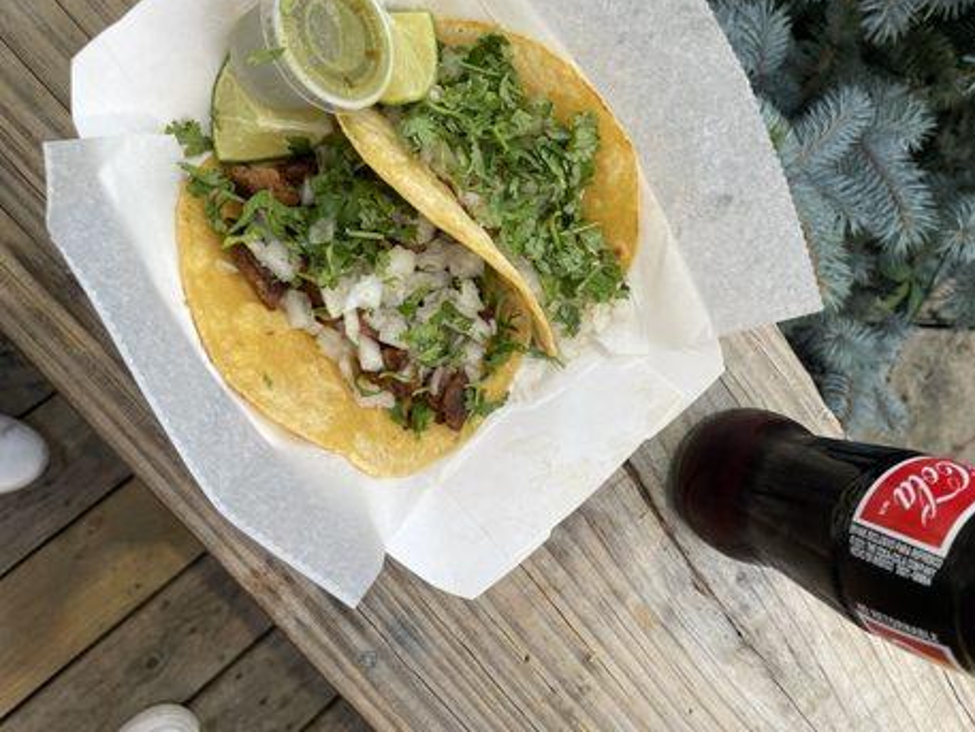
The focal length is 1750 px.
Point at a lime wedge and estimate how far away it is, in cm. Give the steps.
Pixel: (259, 124)
Opposite edges: (214, 114), (323, 137)
Size in the image = sqrt((323 - 214)^2 + (137 - 114)^2) = 111 px
Physical size ≈ 3.9 cm
Distance = focal length * physical size / size in the image = 1750 * 3.9 / 111 = 61.5 cm
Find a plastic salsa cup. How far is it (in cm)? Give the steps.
Pixel: (314, 41)
Opposite edges: (229, 50), (389, 33)
Size in the image = sqrt((389 - 229)^2 + (50 - 33)^2) = 161 px
Physical size ≈ 5.4 cm
Distance = focal length * physical size / size in the image = 1750 * 5.4 / 161 = 58.7 cm
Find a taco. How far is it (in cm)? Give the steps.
Pixel: (344, 306)
Opposite edges: (186, 182), (485, 412)
Size in the image = sqrt((485 - 186)^2 + (412 - 182)^2) = 377 px
Physical size ≈ 13.6 cm
Distance = focal length * physical size / size in the image = 1750 * 13.6 / 377 = 63.1 cm
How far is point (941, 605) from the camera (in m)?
0.543
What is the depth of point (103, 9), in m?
0.597
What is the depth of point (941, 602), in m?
0.543
